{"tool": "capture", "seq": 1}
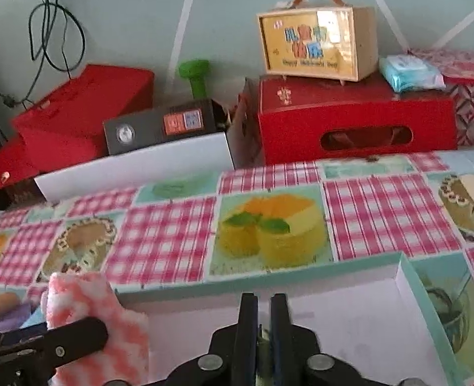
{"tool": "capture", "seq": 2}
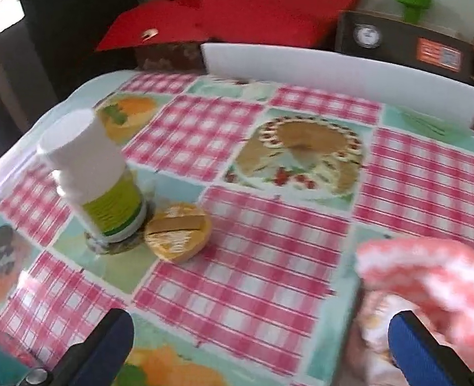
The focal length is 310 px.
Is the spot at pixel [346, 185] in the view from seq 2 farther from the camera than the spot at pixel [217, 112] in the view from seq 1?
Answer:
No.
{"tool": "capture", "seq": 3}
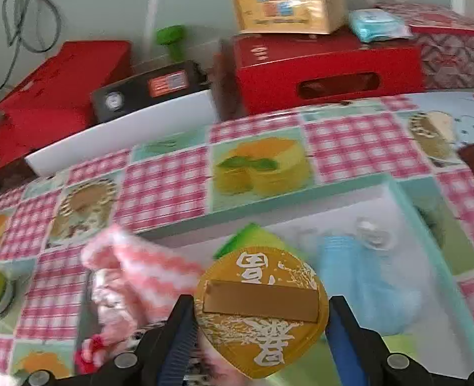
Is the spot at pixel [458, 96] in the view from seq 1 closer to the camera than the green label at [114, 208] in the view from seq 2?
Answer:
No.
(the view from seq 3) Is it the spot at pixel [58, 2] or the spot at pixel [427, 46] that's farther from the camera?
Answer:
The spot at pixel [58, 2].
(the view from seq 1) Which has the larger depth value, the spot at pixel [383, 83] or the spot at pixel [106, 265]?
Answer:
The spot at pixel [383, 83].
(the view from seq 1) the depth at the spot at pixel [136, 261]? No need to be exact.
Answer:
Approx. 32 centimetres.
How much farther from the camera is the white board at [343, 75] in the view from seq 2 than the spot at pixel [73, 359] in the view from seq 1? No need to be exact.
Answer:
25 centimetres.
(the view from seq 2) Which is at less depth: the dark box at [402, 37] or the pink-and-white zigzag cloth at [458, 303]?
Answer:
The pink-and-white zigzag cloth.
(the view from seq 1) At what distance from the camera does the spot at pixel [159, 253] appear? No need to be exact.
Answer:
Approx. 32 centimetres.
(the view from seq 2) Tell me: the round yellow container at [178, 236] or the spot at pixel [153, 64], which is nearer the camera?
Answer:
The round yellow container at [178, 236].
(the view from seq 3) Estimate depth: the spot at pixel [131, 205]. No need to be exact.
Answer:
Approx. 36 centimetres.
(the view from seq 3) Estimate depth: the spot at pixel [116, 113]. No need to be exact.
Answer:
Approx. 48 centimetres.
